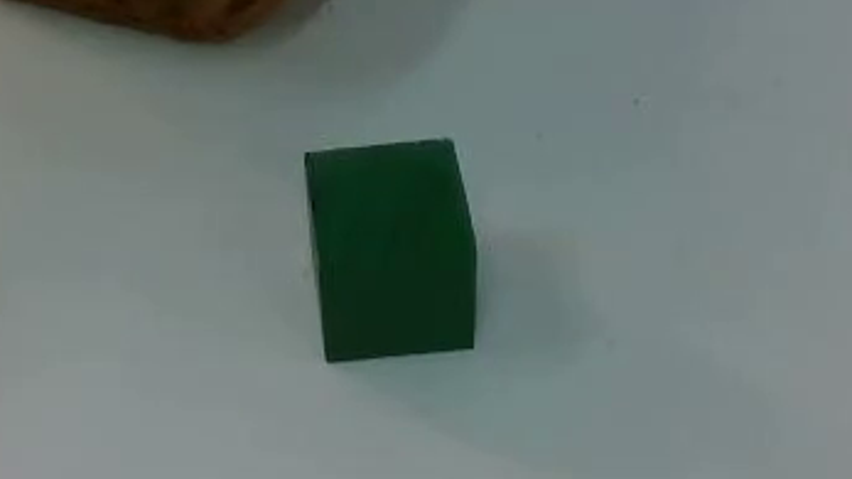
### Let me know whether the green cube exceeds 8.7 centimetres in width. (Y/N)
N.

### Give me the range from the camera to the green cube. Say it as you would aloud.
Forty-six centimetres.

